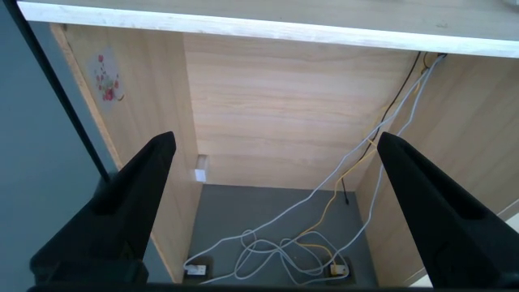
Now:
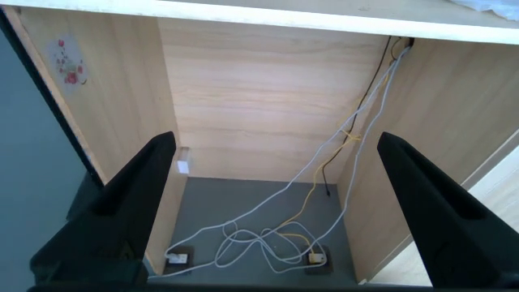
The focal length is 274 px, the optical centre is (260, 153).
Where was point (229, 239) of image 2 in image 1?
[247, 250]
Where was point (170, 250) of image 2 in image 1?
[189, 261]
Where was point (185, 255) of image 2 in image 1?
[204, 267]
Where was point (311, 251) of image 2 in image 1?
[333, 263]
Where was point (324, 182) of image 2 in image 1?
[343, 190]
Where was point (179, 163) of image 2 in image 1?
[196, 171]
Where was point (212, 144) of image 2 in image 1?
[230, 152]
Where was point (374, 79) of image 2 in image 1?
[402, 86]
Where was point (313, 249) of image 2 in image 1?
[335, 260]
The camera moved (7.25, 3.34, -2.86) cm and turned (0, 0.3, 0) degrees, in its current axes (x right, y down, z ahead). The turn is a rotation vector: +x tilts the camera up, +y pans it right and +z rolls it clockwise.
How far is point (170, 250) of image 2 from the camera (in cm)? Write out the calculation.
In image 1: (189, 261)
Lens distortion: small
Corrected for the turn = (189, 261) rotated by (0, -0.3, 0) degrees = (187, 261)
Parallax in x = 187 − 170 = 17 px
Pixels from centre = 187 − 260 = -73 px
Depth = (focal length × move right − pixels from centre × move ahead) ÷ parallax = (274 × 7.25 − (-73) × (-2.86)) ÷ 17 = (1986.5 − 208.78) ÷ 17 = 1777.72 ÷ 17 = 104.6 cm
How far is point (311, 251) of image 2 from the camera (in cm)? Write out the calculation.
In image 1: (333, 263)
Lens distortion: small
Corrected for the turn = (333, 263) rotated by (0, -0.3, 0) degrees = (331, 263)
Parallax in x = 331 − 311 = 20 px
Pixels from centre = 331 − 260 = 71 px
Depth = (focal length × move right − pixels from centre × move ahead) ÷ parallax = (274 × 7.25 − 71 × (-2.86)) ÷ 20 = (1986.5 − (-203.06)) ÷ 20 = 2189.56 ÷ 20 = 109.5 cm
